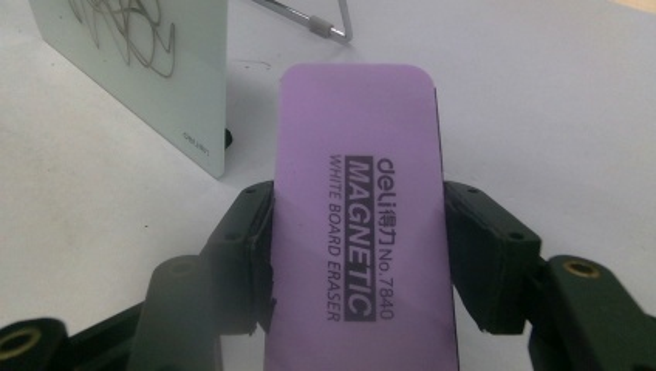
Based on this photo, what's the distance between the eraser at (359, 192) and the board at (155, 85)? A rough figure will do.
My estimate is 15 cm.

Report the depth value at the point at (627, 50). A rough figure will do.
23 cm from the camera.

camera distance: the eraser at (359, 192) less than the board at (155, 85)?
Yes.

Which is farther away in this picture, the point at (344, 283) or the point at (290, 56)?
I'd go with the point at (290, 56).

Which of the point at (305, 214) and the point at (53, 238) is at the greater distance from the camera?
the point at (53, 238)

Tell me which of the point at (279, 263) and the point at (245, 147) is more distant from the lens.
The point at (245, 147) is farther.

